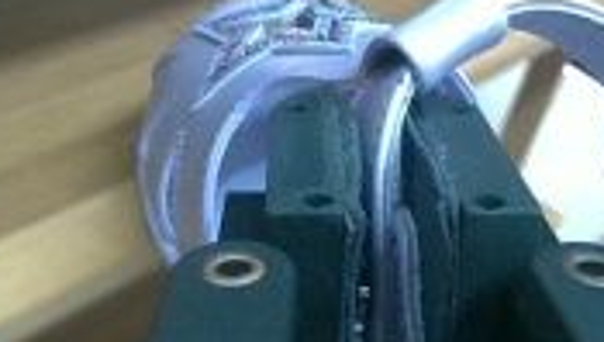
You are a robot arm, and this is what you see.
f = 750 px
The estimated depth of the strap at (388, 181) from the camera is 9 cm.
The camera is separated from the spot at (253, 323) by 7 cm.
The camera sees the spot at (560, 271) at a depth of 7 cm.
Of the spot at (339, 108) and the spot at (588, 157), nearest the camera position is the spot at (339, 108).
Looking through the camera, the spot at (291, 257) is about 8 cm away.
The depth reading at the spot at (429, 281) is 8 cm.
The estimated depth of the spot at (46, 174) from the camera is 18 cm.
